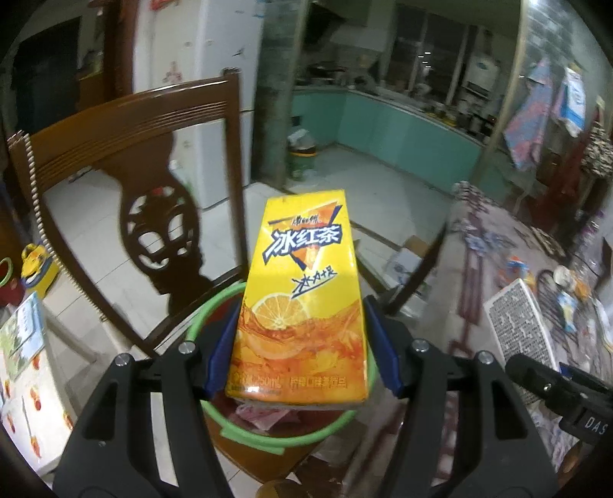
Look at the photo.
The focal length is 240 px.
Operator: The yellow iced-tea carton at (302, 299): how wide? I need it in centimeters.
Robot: It measures about 5.5 centimeters.
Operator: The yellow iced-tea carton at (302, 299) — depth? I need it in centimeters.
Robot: I'd say 10.4 centimeters.
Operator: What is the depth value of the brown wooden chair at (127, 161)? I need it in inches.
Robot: Roughly 10.6 inches from the viewpoint.
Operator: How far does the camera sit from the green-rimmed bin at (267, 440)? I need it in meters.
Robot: Depth: 0.186 meters.
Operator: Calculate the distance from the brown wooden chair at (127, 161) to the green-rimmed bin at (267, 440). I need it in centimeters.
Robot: Straight line: 41.9 centimeters.
